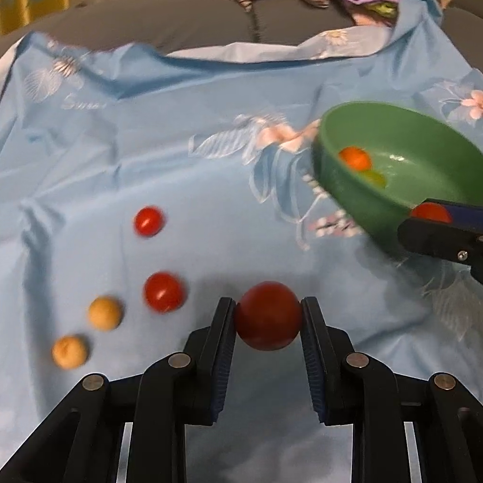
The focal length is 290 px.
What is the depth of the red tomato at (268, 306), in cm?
11.8
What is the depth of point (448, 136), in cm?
30.3
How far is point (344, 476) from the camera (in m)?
0.129
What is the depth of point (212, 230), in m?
0.265
